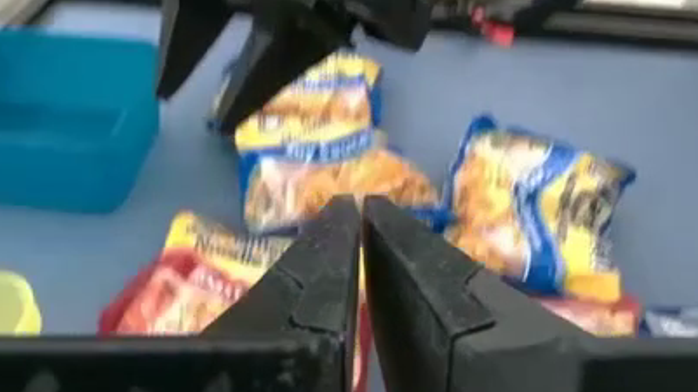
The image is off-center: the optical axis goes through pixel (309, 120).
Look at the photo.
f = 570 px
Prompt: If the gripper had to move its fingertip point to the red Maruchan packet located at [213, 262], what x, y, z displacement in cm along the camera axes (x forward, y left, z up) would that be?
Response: (19.7, 6.3, -5.8)

